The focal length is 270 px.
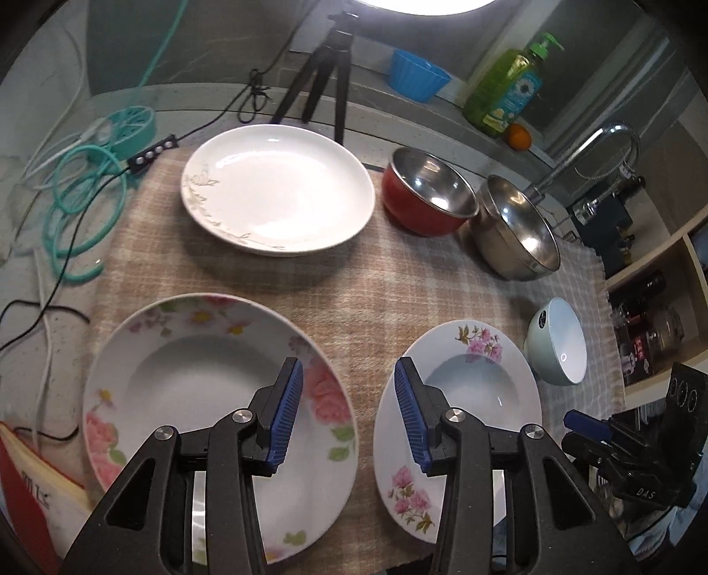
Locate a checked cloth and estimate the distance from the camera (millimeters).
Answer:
(398,283), 247 millimeters

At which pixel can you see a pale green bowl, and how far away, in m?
[560, 341], 0.272 m

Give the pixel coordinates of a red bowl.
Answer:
(427, 197)

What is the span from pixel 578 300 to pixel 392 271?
1.479 feet

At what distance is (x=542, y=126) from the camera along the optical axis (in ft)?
1.728

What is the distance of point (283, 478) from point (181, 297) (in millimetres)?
133

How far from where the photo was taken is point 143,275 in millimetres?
168

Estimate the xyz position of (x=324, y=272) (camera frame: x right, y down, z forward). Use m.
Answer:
(-0.021, -0.018, 0.225)

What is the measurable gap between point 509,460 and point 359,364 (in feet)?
0.482

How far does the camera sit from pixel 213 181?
219mm

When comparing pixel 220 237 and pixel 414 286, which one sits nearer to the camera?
pixel 220 237

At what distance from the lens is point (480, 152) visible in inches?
17.75

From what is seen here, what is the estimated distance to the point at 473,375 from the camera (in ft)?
0.741

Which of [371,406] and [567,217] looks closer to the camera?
[371,406]

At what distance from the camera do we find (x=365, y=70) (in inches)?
14.71

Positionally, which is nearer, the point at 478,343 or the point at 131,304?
the point at 131,304

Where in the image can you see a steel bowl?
[516,228]

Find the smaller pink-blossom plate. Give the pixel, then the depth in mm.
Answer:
(482, 381), 228 mm

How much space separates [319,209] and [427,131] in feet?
0.999

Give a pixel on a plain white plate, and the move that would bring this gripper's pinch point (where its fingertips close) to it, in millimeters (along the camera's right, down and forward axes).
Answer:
(279, 190), offset (-68, -136, 117)

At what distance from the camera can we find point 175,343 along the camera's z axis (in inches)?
5.80

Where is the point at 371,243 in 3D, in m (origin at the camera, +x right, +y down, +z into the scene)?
(0.021, -0.049, 0.258)

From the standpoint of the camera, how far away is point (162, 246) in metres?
0.183
